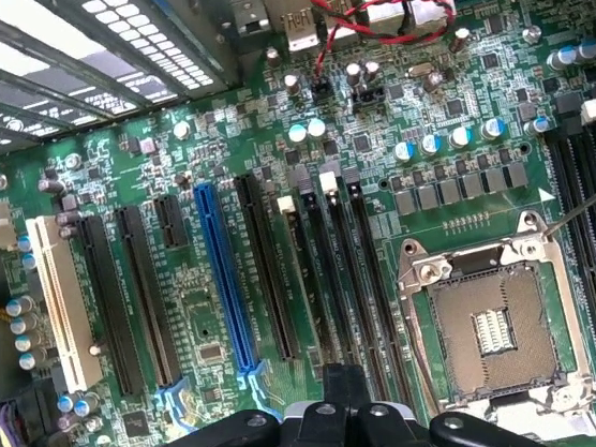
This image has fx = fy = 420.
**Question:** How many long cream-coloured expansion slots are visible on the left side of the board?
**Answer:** One.

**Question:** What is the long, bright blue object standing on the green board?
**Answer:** It is an expansion card slot.

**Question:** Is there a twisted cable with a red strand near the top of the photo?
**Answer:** Yes, there is.

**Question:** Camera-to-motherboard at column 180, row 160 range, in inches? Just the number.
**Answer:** 8.3

